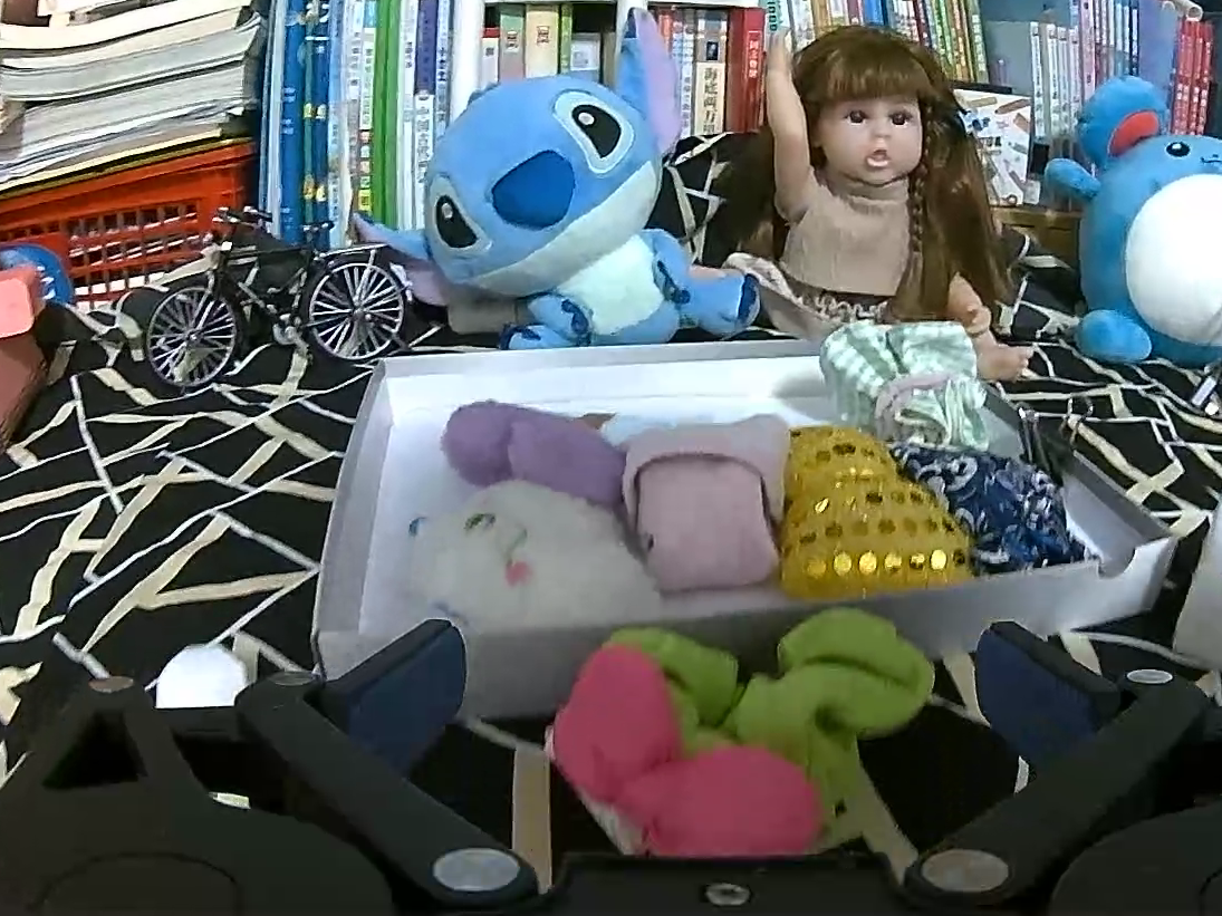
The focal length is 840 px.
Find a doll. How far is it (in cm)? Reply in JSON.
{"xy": [864, 180], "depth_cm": 52.3}
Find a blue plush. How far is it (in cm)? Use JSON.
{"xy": [548, 174], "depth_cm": 43.7}
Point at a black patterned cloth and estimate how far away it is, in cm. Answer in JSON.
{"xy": [138, 527], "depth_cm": 29.6}
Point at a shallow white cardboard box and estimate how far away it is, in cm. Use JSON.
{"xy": [398, 476], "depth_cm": 35.4}
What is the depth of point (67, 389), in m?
0.417
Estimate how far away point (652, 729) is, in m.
0.176
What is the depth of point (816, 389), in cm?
46.9
